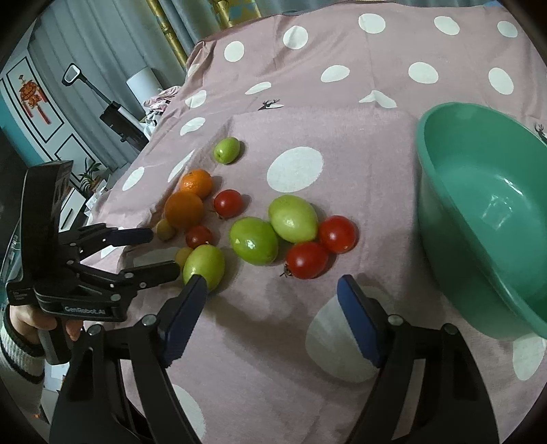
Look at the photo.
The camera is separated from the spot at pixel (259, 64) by 45 cm.
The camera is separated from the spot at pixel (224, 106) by 45 cm.
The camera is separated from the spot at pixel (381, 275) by 12 cm.
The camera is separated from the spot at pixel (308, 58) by 40 cm.
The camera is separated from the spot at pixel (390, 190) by 15 cm.
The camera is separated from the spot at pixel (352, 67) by 34 cm.
